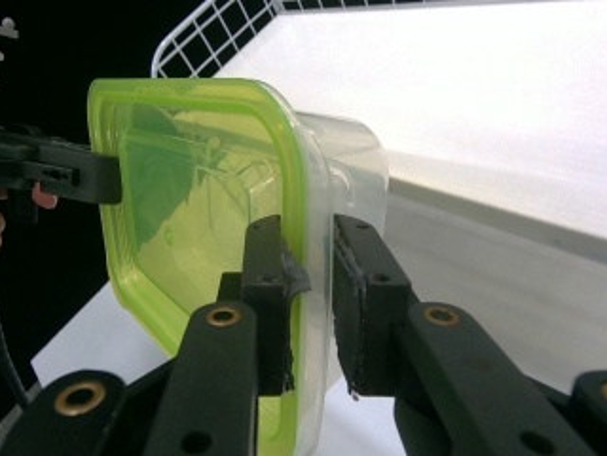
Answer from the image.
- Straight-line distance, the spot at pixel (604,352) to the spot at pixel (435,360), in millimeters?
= 306
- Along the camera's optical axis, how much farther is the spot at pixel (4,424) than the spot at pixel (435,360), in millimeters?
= 1143
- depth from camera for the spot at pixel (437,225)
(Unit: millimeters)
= 406
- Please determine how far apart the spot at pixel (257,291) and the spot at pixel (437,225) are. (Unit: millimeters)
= 359
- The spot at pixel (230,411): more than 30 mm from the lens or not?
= Yes
